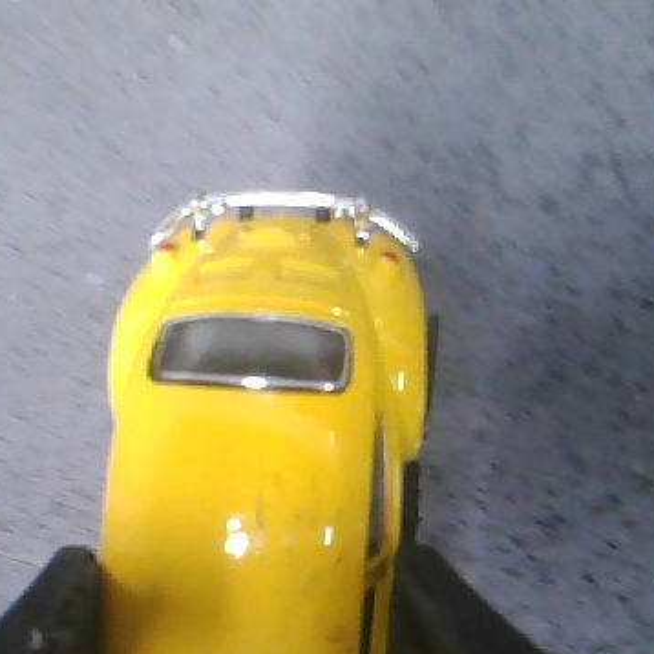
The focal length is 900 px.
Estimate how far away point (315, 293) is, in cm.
11.4
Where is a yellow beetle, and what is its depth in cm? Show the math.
Location: (267, 369)
Edges: (105, 527), (397, 544)
Size in pixels = √((397 - 105)² + (544 - 527)²) = 292 px
Physical size ≈ 3.5 cm
Depth = focal length · physical size / size in pixels = 900 · 3.5 / 292 = 10.8 cm
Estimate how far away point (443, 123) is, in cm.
21.1
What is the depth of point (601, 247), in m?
0.19
